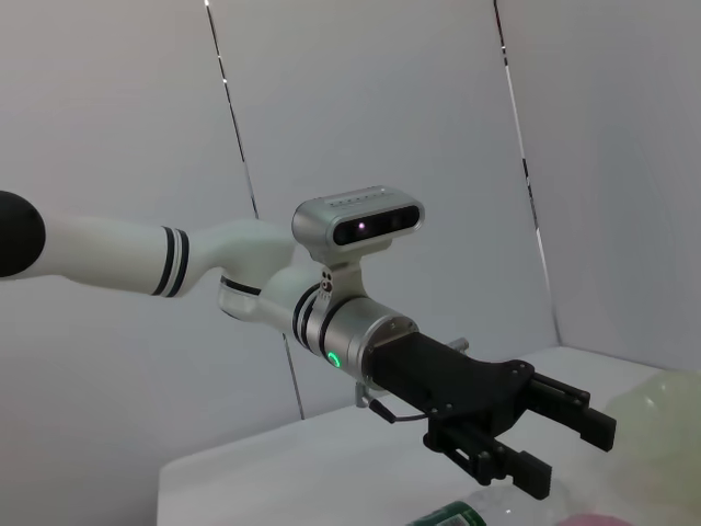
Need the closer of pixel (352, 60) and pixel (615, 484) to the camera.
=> pixel (615, 484)
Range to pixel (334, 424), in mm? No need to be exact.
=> 871
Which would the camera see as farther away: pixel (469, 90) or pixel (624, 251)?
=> pixel (469, 90)
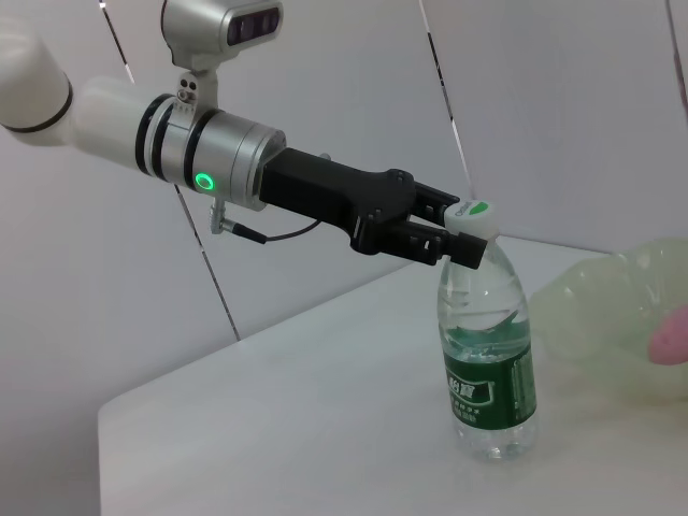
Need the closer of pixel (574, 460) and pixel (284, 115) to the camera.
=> pixel (574, 460)
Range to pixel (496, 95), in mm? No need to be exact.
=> 841
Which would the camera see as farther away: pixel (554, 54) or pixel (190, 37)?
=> pixel (554, 54)
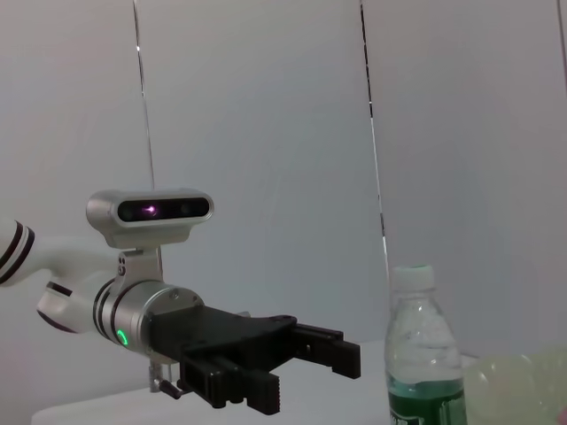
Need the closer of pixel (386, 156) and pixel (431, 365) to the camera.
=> pixel (431, 365)
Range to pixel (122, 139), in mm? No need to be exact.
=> 834
